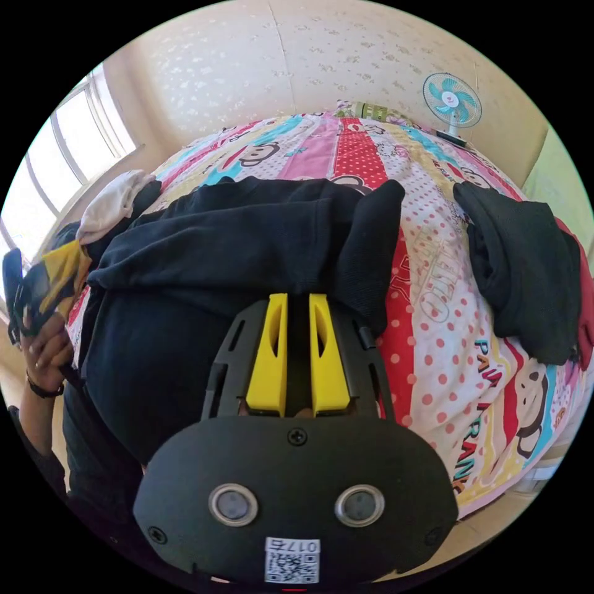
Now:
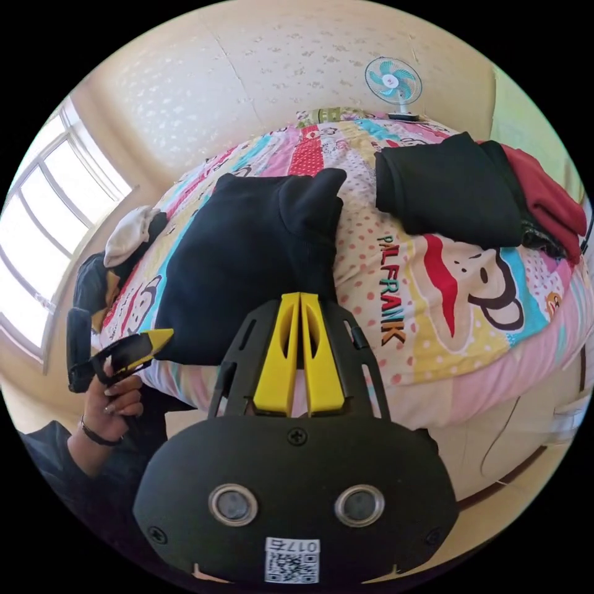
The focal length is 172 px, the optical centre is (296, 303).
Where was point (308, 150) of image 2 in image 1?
[358, 144]
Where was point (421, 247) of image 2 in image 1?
[511, 372]
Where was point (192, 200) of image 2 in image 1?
[195, 172]
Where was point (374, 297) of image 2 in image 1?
[459, 446]
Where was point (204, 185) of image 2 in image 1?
[214, 156]
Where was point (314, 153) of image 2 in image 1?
[367, 151]
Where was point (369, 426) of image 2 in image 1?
on the gripper
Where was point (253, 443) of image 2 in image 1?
on the gripper
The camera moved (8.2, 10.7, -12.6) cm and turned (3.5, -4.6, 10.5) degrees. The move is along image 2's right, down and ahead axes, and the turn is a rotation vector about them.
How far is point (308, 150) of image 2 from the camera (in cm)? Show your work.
Same point in image 1: (358, 144)
Lens distortion: too large to triangulate
Depth: about 51.1 cm
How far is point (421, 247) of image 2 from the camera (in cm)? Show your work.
Same point in image 1: (511, 372)
Lens distortion: too large to triangulate
Depth: about 18.5 cm
